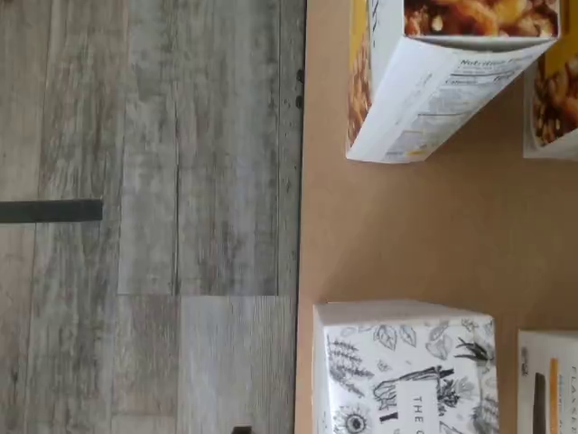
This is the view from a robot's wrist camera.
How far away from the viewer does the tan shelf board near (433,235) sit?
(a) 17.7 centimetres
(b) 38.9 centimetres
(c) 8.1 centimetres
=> b
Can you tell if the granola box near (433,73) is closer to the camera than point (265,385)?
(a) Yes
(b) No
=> a
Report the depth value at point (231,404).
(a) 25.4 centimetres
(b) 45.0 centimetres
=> b
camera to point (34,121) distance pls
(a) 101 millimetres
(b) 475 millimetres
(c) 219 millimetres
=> b
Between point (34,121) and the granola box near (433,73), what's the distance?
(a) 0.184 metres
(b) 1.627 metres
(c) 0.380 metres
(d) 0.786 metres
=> c
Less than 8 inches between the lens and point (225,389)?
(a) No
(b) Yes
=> a
